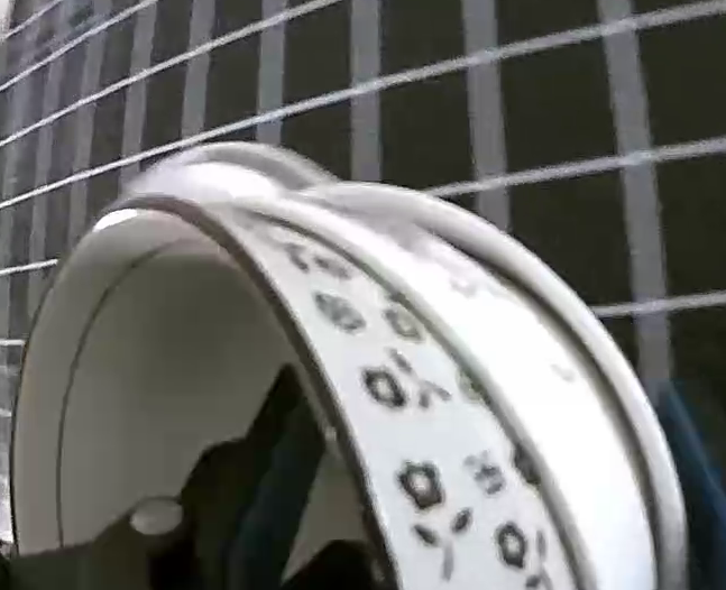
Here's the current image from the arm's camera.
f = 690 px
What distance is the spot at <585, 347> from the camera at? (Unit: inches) 3.8 inches
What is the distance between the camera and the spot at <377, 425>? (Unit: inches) 2.8 inches
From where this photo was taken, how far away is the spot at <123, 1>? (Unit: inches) 15.1 inches
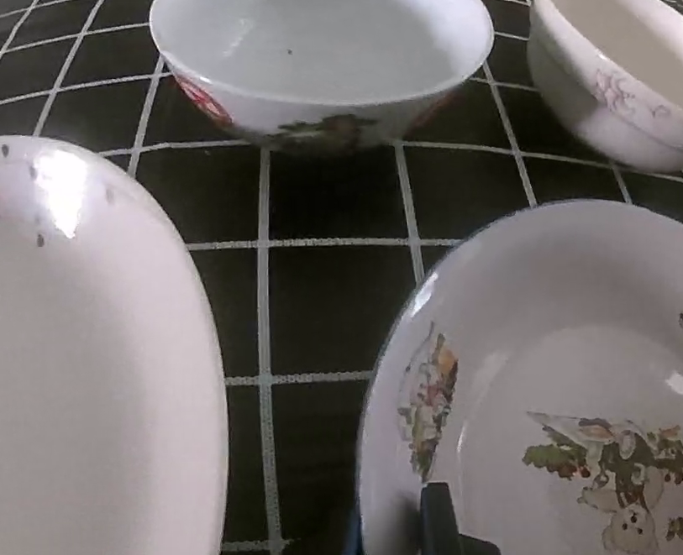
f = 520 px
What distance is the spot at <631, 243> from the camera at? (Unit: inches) 5.9 inches
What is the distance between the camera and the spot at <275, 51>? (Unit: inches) 7.7 inches
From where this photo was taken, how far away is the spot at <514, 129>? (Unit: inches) 8.4 inches
